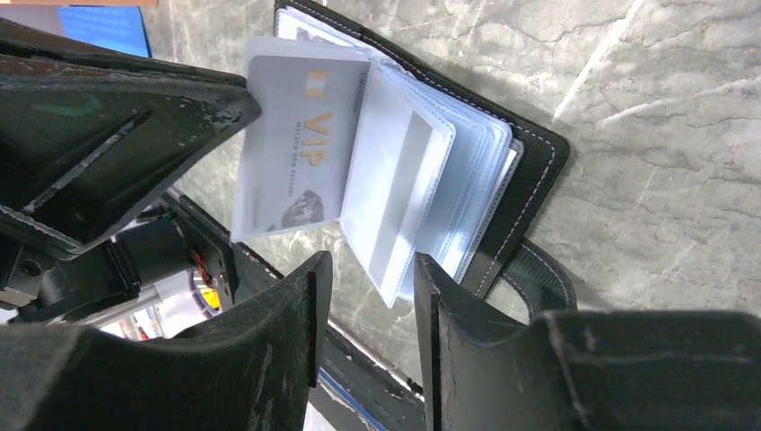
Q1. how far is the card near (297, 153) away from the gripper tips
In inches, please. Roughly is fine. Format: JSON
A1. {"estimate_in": 2}

